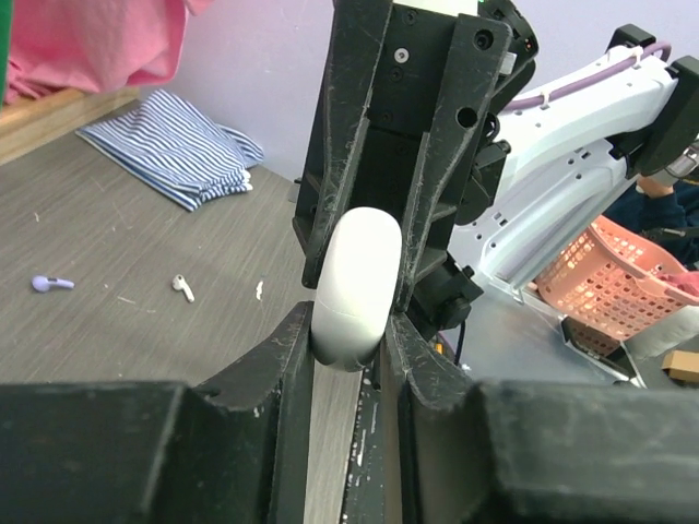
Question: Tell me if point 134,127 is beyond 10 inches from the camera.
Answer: yes

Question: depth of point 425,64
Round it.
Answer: around 18 centimeters

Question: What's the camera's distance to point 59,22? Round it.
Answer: around 53 centimeters

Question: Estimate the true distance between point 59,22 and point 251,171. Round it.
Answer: around 31 centimeters

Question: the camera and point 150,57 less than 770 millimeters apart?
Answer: yes

